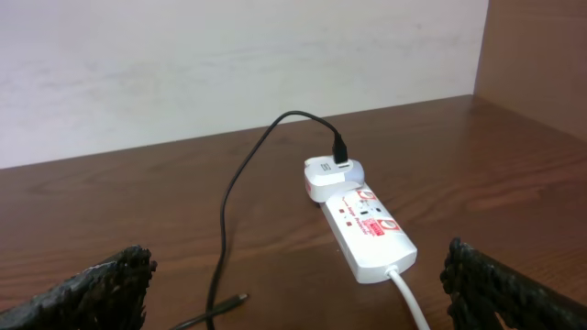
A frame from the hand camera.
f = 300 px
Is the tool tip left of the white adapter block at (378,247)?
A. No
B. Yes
B
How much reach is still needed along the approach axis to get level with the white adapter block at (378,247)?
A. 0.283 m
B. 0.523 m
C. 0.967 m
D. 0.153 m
D
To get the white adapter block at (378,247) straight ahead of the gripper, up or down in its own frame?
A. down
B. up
A
